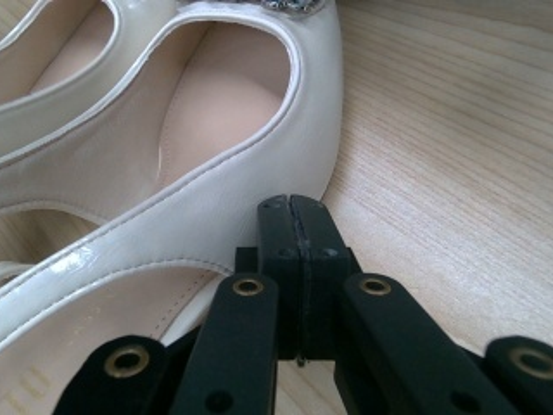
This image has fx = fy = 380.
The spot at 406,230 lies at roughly 12.5 centimetres from the camera.
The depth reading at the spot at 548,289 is 11.0 centimetres.
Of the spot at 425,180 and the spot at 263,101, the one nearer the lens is the spot at 425,180.
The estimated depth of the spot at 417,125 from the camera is 13.5 centimetres.
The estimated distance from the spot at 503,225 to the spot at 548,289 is 2.1 centimetres.
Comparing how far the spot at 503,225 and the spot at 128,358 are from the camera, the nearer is the spot at 128,358.
